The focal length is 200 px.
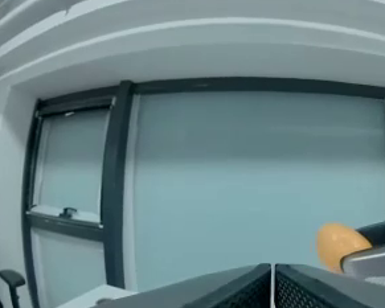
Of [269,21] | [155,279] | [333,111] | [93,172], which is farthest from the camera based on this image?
[93,172]

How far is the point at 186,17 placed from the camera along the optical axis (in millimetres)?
964

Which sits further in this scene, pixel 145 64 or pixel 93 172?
pixel 93 172

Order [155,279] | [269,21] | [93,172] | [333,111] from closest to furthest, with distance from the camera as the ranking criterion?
[269,21] < [333,111] < [155,279] < [93,172]

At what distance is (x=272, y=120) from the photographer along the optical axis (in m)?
1.063

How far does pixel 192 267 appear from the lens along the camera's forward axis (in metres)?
1.074

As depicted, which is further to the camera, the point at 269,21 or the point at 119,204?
the point at 119,204

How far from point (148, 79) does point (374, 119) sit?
1430 millimetres

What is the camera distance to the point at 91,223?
1.270 m

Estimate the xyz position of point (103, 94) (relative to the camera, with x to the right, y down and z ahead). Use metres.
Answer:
(-0.606, -0.391, 1.387)

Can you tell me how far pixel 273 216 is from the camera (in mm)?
970

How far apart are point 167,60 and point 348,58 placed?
0.917m

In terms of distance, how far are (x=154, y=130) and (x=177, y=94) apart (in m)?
0.263

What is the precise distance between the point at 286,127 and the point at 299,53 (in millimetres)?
412

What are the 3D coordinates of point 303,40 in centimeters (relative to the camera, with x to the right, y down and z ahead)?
(45.7, -53.5, 74.2)

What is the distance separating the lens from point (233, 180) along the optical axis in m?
1.076

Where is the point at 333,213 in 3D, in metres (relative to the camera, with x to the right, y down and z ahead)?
(0.740, 0.329, 0.856)

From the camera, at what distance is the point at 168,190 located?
1192mm

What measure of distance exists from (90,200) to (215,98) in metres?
1.037

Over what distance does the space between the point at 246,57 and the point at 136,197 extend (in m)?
0.997

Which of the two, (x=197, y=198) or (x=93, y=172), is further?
(x=93, y=172)

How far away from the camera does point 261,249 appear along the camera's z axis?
962 millimetres

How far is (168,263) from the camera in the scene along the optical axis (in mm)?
1125
